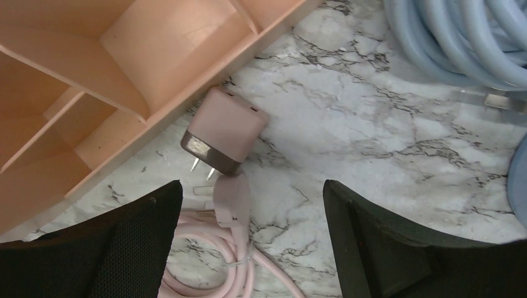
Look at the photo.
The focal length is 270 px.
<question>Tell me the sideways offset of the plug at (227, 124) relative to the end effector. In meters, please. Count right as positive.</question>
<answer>-0.015</answer>
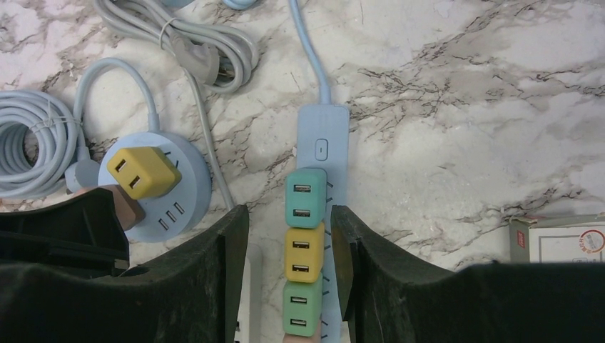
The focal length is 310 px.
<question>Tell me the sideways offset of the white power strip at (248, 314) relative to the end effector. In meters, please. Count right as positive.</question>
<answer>-0.046</answer>
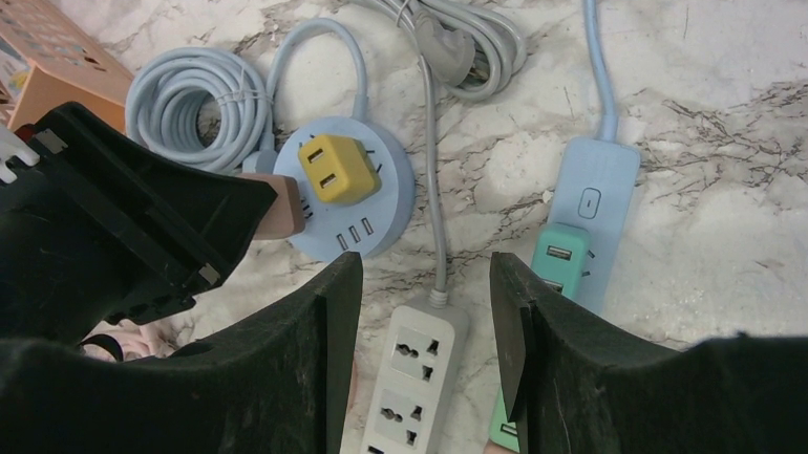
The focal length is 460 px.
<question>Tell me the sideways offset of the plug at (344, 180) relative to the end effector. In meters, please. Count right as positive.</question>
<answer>-0.055</answer>
